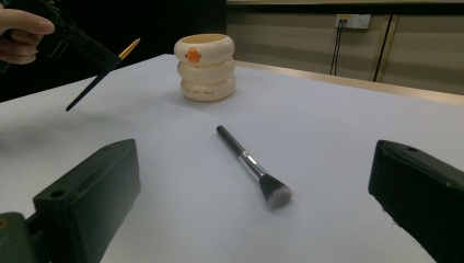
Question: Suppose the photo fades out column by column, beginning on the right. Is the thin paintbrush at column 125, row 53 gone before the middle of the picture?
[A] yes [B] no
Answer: B

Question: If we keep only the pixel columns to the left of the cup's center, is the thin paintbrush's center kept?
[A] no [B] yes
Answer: B

